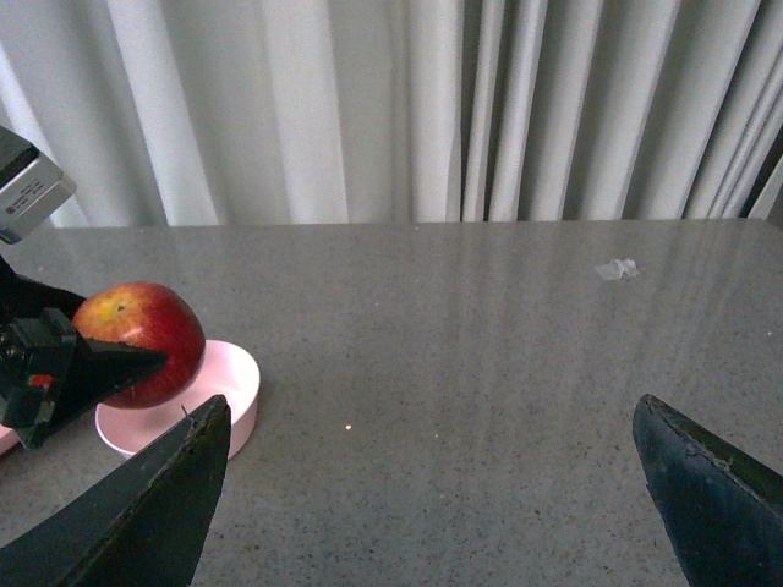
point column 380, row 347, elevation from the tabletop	0.000 meters.
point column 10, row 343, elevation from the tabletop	0.176 meters.
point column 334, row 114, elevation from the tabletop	0.162 meters.
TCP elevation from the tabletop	0.230 meters.
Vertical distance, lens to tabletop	0.304 meters.
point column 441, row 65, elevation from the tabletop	0.219 meters.
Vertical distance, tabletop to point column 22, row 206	0.221 meters.
